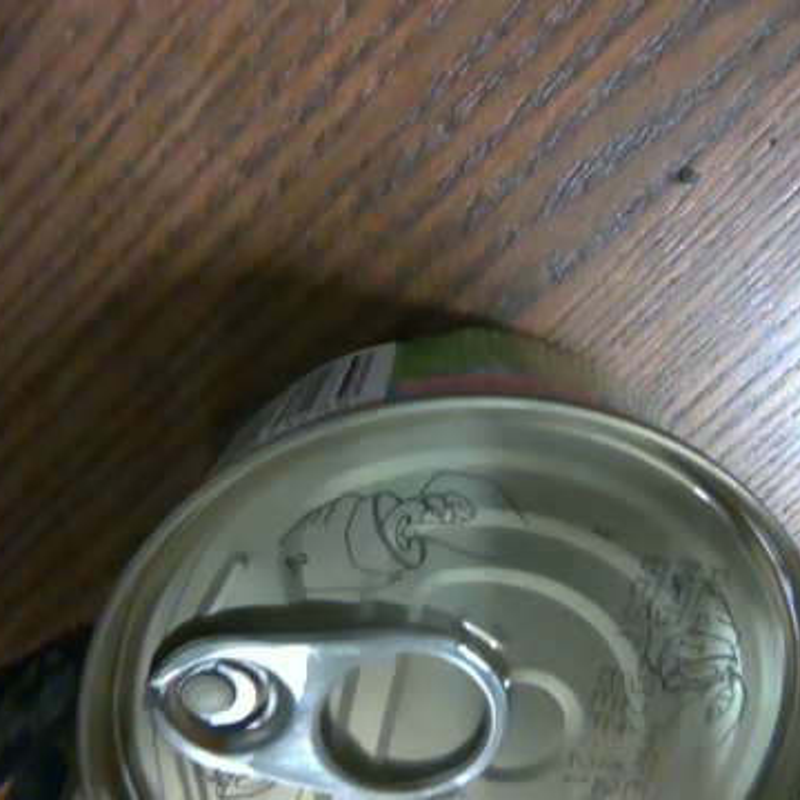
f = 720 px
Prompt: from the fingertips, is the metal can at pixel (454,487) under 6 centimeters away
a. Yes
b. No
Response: a

